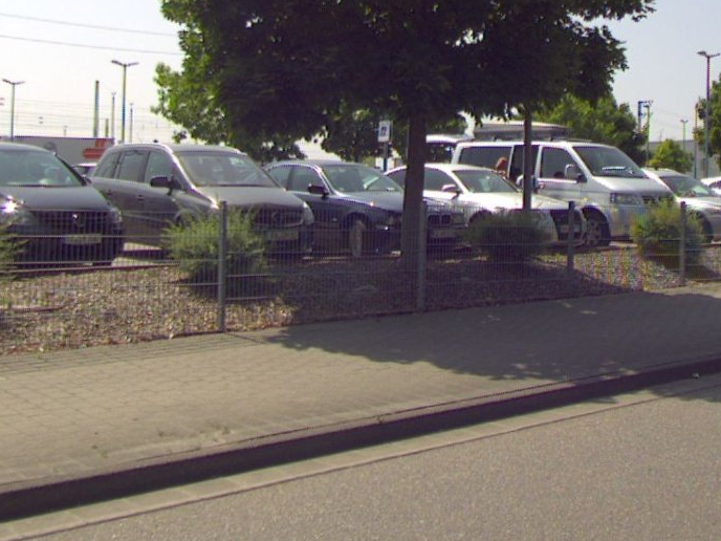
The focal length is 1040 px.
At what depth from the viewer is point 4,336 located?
27.2 feet

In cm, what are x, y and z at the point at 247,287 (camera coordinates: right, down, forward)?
(-115, 17, 1068)

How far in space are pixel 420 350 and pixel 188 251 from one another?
215cm

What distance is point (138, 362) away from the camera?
25.5ft

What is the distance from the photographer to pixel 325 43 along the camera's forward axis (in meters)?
11.0

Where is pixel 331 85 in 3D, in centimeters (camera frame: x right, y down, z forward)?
(-29, -177, 1022)

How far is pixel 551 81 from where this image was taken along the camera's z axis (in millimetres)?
11288

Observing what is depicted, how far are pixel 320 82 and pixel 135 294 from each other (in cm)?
267

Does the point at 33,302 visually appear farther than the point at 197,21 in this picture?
No

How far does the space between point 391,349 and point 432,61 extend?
376 cm

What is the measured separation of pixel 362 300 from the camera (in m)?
10.8

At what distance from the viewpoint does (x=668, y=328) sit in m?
10.3

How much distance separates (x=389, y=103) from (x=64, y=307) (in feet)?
12.2

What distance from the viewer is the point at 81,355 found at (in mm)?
7895

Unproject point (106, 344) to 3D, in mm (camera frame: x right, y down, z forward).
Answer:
(-2026, 560, 8338)

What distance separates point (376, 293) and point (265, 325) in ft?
6.21

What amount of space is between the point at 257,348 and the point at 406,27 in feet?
17.4

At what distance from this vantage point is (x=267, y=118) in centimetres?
1046

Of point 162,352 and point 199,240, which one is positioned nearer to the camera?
point 162,352

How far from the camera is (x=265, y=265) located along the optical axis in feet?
35.3

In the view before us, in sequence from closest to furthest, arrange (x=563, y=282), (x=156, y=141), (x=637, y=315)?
(x=637, y=315) < (x=563, y=282) < (x=156, y=141)

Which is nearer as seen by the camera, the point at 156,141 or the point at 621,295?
the point at 621,295

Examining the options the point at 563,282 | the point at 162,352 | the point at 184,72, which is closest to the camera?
the point at 162,352
